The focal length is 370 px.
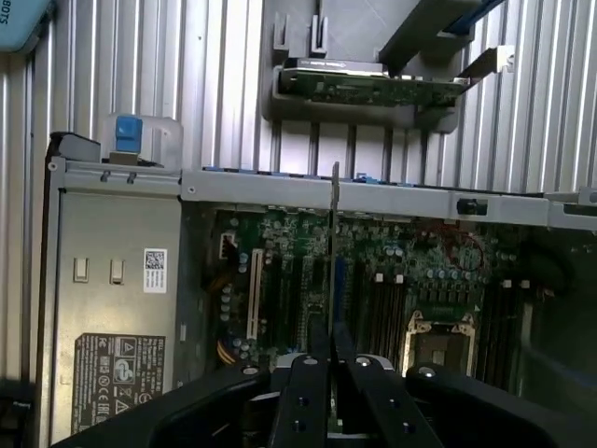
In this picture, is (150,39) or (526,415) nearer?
(526,415)

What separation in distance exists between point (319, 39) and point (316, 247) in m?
0.203

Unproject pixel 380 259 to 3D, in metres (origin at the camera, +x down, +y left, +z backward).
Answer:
(0.032, -0.084, -0.374)

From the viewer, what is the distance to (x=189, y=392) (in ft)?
0.295

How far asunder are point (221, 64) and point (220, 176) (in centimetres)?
21.0

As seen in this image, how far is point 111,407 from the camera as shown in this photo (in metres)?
0.211

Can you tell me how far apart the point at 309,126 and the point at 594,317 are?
0.311 metres

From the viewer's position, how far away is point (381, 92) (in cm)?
33.0

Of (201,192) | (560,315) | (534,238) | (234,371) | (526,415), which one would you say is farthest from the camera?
(534,238)

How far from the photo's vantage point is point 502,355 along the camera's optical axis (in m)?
0.393

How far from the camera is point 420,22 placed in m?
0.285

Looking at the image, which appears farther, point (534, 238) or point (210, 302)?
point (534, 238)

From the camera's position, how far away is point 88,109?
0.354 m

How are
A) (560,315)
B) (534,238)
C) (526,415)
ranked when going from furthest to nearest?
1. (534,238)
2. (560,315)
3. (526,415)

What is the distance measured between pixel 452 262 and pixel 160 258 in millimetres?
295

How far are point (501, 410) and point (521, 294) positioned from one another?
36.2 cm

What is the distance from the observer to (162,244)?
0.210m

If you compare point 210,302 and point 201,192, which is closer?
point 201,192

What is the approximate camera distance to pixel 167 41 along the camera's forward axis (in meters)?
0.359

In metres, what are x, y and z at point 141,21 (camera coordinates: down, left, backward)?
(-0.203, 0.154, -0.358)

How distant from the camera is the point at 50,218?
20.2 centimetres

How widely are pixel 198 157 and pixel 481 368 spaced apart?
37.3 cm

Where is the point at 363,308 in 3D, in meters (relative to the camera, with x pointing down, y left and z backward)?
(0.082, -0.067, -0.374)
